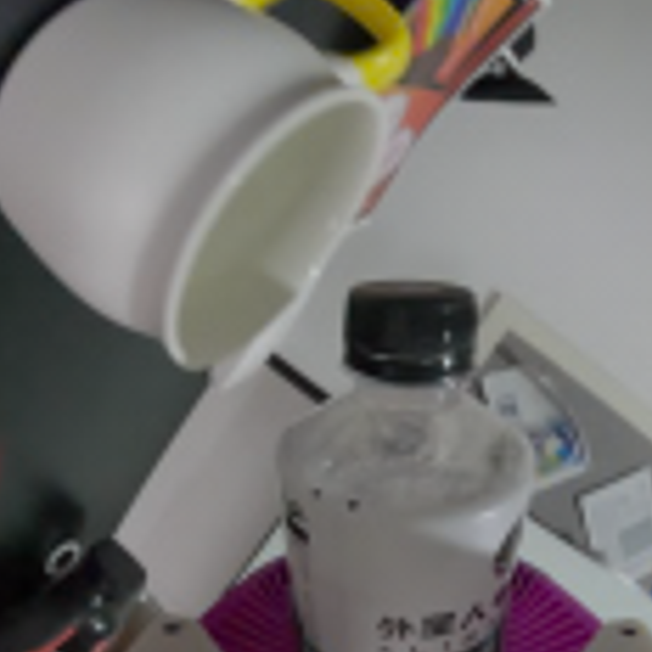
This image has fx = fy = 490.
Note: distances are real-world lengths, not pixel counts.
Pixel (626, 120) and pixel (486, 109) sit about 434 mm from each other.
In this image, the depth of pixel (553, 115) is roughly 1169 mm.
Along the camera's viewing axis, pixel (177, 210) is 87 mm out.
The range from the camera to pixel (626, 120) is 1143 mm.
